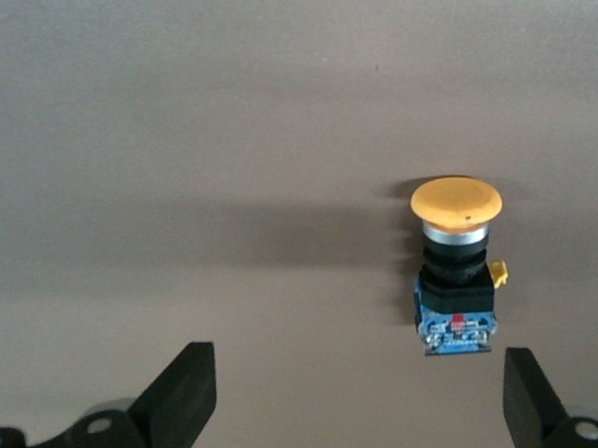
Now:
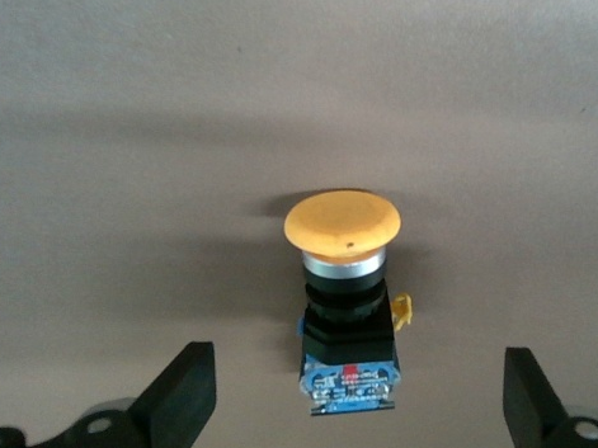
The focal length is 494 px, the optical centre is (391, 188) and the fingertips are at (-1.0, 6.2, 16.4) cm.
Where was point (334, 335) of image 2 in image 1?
[447, 290]
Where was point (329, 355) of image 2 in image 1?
[442, 305]
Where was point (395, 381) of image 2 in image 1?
[493, 329]
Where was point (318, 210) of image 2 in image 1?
[437, 191]
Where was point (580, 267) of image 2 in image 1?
out of view
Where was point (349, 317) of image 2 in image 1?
[460, 276]
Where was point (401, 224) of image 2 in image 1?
[503, 203]
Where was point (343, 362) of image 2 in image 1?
[453, 312]
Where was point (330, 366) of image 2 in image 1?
[442, 315]
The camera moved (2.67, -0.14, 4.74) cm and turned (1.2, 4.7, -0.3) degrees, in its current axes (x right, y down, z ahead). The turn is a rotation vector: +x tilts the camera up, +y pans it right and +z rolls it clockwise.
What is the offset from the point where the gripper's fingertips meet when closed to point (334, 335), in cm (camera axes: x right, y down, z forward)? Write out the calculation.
In image 1: (447, 290)
Lens distortion: small
With the camera's turn undone = (447, 290) rotated by (-1.2, -4.7, 0.3) degrees = (406, 300)
Parallax in x = 406 − 334 = 72 px
Pixels from centre = 406 − 391 = 15 px
Depth = (focal length × move right − pixels from centre × move ahead) / parallax = (494 × 2.67 − 15 × 4.74) / 72 = (1318.98 − 71.1) / 72 = 1247.88 / 72 = 17.3 cm
Right of the camera = (x − centre x) × depth / focal length = (334 − 391) × 17.3 / 494 = -2.0 cm
Down from the camera = (y − centre y) × depth / focal length = (335 − 188) × 17.3 / 494 = 5.1 cm
Offset = (right, down, depth) − fingertips = (-2.0, 5.1, 17.3) − (-1.0, 6.2, 16.4) = (-1.0, -1.1, 0.9) cm
Between the fingers? maybe
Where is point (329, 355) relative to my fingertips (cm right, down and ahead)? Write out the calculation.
In image 1: (442, 305)
Lens distortion: small
With the camera's turn undone = (442, 305) rotated by (-1.2, -4.7, 0.3) degrees = (401, 316)
Parallax in x = 401 − 329 = 72 px
Pixels from centre = 401 − 391 = 10 px
Depth = (focal length × move right − pixels from centre × move ahead) / parallax = (494 × 2.67 − 10 × 4.74) / 72 = (1318.98 − 47.4) / 72 = 1271.58 / 72 = 17.7 cm
Right of the camera = (x − centre x) × depth / focal length = (329 − 391) × 17.7 / 494 = -2.2 cm
Down from the camera = (y − centre y) × depth / focal length = (355 − 188) × 17.7 / 494 = 6.0 cm
Offset = (right, down, depth) − fingertips = (-2.2, 6.0, 17.7) − (-1.0, 6.2, 16.4) = (-1.2, -0.2, 1.3) cm
Between the fingers? maybe
